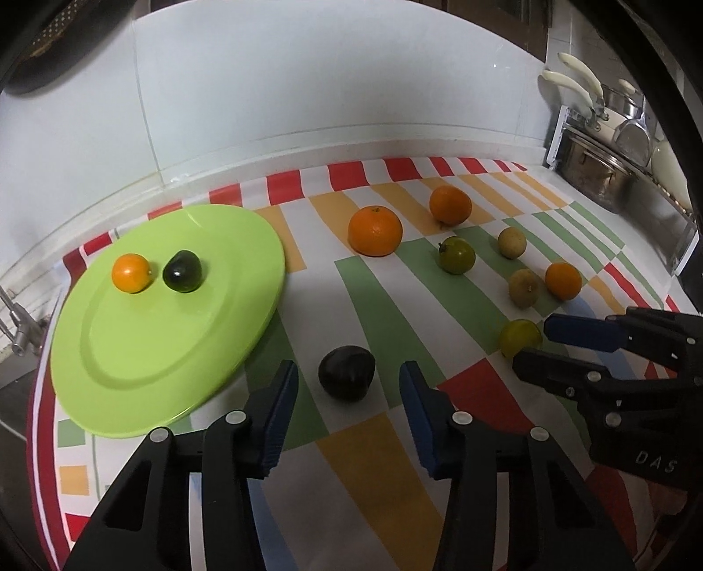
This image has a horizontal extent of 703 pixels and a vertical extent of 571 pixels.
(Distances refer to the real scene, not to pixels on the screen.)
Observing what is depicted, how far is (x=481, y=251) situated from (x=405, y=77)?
239mm

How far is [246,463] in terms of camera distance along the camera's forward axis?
6.1 centimetres

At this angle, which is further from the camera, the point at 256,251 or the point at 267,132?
the point at 267,132

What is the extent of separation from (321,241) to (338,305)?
70mm

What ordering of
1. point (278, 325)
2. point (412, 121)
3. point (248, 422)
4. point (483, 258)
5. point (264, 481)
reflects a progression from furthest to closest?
point (412, 121) > point (483, 258) > point (278, 325) > point (264, 481) > point (248, 422)

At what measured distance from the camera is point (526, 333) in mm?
130

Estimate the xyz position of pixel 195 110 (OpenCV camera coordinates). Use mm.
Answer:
(-151, -186, 186)

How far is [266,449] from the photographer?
2.71 inches

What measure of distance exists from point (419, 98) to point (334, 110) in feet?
0.406

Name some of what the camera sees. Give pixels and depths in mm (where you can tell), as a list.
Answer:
- dark purple fruit (346,372): 120 mm
- lime green plate (132,360): 132 mm
- small orange fruit (131,272): 157 mm
- dark green fruit (182,271): 158 mm
- rack (556,138)

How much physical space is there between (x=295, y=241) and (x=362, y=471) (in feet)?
0.576

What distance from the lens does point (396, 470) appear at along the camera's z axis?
0.105m

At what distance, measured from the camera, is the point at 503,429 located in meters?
0.114

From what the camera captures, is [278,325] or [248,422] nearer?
[248,422]

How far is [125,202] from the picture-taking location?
20.4cm

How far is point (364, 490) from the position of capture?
99 mm

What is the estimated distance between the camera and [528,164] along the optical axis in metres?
0.423

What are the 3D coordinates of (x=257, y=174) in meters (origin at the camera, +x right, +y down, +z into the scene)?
(-0.097, -0.133, 0.256)
